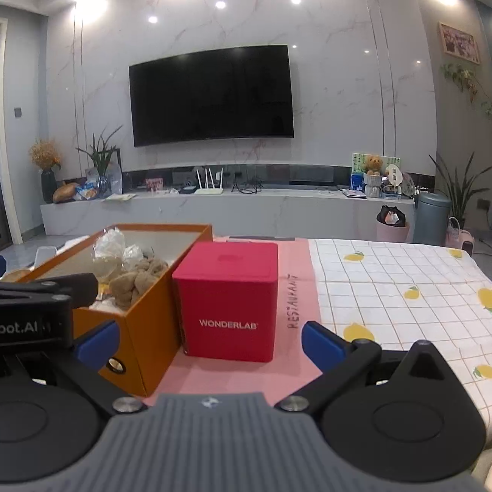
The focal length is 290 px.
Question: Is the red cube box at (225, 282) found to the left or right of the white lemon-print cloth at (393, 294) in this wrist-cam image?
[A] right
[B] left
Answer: B

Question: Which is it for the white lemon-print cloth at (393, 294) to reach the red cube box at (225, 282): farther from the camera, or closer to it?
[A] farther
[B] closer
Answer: B

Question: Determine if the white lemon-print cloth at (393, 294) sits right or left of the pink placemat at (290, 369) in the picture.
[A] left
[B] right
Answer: B

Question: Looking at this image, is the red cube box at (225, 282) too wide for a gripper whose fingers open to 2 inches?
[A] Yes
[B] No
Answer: A

